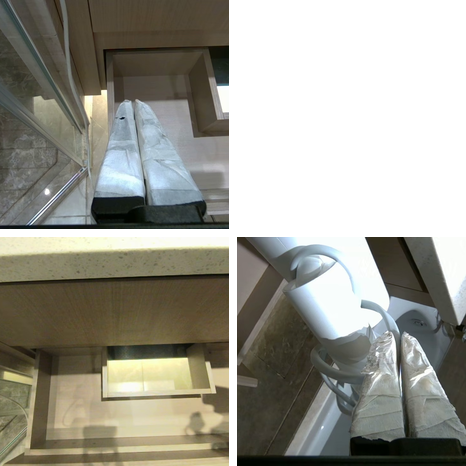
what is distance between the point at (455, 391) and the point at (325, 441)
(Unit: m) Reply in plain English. About 0.845 m, straight-line.
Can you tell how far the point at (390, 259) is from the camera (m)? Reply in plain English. Somewhere near 0.357 m.
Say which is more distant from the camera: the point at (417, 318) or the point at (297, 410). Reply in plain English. The more distant is the point at (417, 318).
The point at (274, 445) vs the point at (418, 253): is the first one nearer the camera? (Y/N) N.
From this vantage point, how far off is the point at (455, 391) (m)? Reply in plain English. Roughly 1.123 m.
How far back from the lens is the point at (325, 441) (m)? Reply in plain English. Close to 0.632 m.
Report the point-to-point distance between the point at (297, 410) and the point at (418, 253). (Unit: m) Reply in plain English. About 0.497 m apart.
